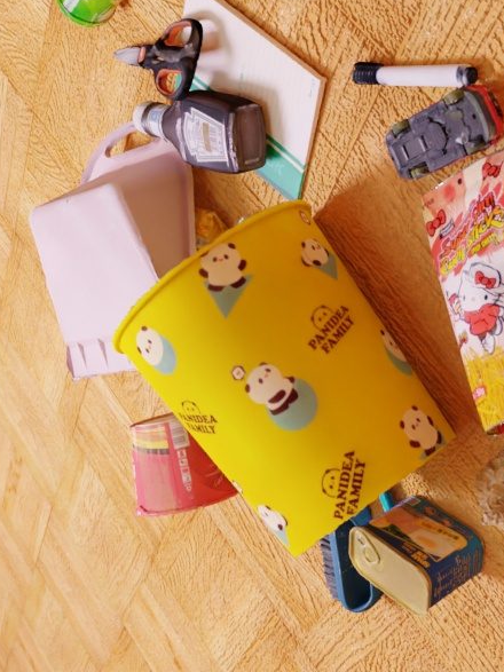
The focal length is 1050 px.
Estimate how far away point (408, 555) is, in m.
0.971
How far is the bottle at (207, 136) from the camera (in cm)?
109.1
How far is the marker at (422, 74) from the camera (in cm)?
85.7
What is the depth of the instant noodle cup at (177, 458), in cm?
128.9
